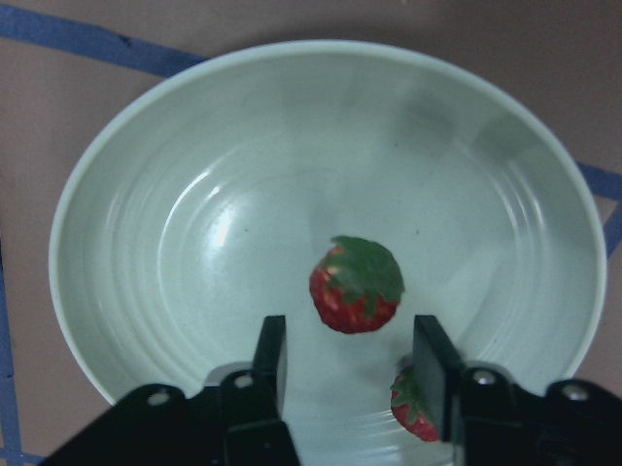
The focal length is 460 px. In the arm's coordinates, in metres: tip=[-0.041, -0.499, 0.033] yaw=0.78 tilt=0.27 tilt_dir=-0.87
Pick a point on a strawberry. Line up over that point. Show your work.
Strawberry: at (357, 282)
Spot straight below the gripper: (351, 324)
Gap right in the image ≈ 0.002 m
Gap up in the image ≈ 0.015 m
Image right, in the arm's axes = (cos(yaw), sin(yaw)) = (cos(0.78), sin(0.78)) = (0.711, 0.703)
Image up, in the arm's axes = (-sin(yaw), cos(yaw)) = (-0.703, 0.711)
Move = gap right × image right + gap up × image up = 0.002 × (0.711, 0.703) + 0.015 × (-0.703, 0.711) = (-0.009, 0.012) m
Target = tip + move = (-0.041, -0.499) + (-0.009, 0.012) = (-0.050, -0.487) m
Distance to move = √((-0.009)² + 0.012²) = 0.015 m
Lined up before moving (within 0.02 m)? 0.015 < 0.02, so yes
